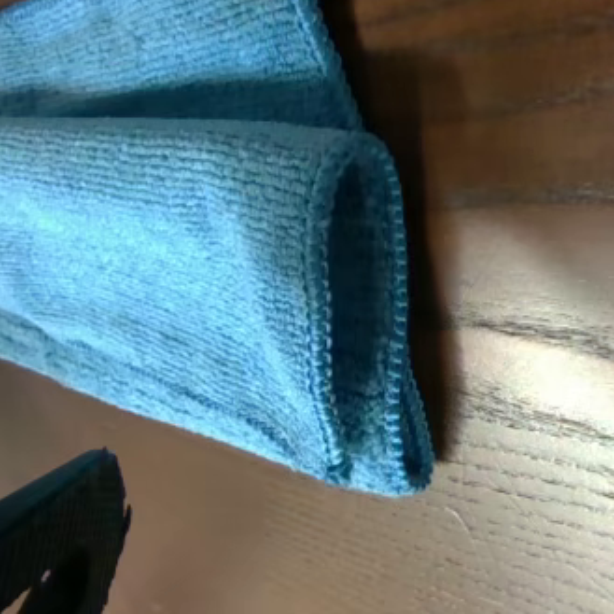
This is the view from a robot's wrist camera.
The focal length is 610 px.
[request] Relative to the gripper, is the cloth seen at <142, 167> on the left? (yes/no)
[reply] Yes.
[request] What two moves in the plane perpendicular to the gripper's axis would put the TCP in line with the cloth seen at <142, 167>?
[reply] Left: 52 millimeters, up: 38 millimeters.
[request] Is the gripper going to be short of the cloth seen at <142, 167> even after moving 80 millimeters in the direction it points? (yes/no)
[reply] No.
